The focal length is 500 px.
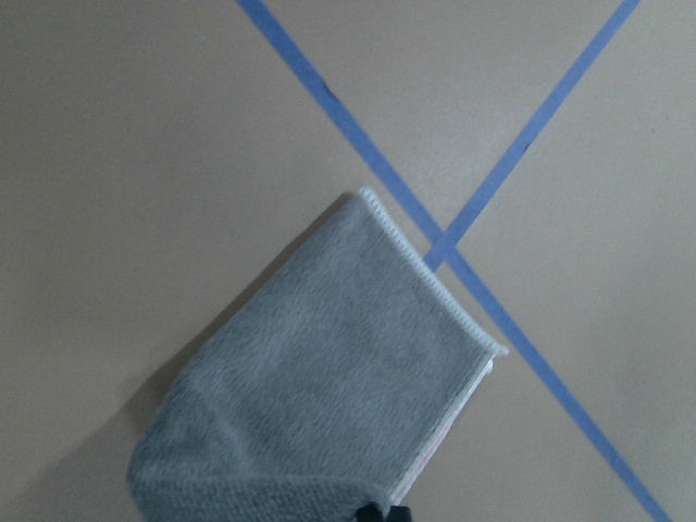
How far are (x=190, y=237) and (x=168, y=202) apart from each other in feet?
0.06

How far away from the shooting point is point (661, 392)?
0.34 metres

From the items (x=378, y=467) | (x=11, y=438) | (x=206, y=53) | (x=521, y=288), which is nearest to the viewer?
(x=11, y=438)

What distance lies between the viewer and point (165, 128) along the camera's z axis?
0.679 feet

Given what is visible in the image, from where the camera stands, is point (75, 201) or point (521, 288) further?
point (521, 288)

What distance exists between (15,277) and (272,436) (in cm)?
11.7

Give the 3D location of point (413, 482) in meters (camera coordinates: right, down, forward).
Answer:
(0.033, 0.110, 0.252)

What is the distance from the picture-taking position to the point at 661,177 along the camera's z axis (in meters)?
0.35

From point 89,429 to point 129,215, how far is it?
8.3 cm

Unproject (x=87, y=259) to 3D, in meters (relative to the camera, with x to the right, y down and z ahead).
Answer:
(-0.099, -0.001, 0.193)

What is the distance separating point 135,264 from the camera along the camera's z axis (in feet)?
0.66

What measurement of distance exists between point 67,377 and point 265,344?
7.6 centimetres

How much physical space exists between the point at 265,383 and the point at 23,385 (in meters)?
0.09

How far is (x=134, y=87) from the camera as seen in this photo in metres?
0.20

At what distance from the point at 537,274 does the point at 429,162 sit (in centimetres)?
9.6

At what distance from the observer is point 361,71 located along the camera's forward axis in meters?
0.25

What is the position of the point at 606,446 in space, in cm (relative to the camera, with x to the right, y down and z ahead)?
(16.2, 11.5, 31.7)

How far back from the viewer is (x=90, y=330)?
0.19 metres

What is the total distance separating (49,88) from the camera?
0.19 m

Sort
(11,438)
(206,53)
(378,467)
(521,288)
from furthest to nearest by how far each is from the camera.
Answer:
1. (521,288)
2. (378,467)
3. (206,53)
4. (11,438)

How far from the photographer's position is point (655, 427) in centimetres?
33.9

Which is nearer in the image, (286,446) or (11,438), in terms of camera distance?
(11,438)

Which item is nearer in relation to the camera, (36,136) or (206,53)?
(36,136)
